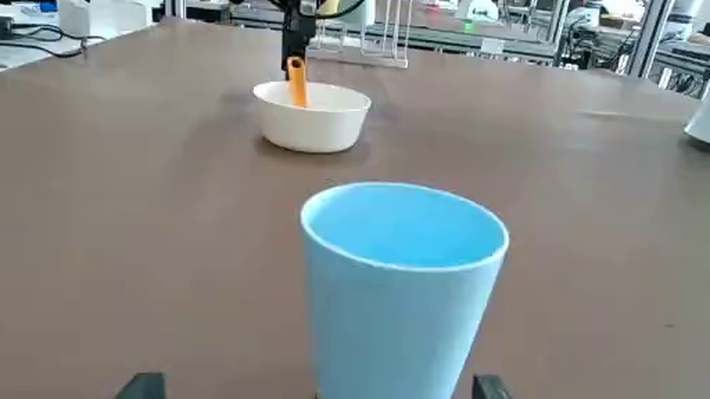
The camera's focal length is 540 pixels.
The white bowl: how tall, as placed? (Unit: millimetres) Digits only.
46

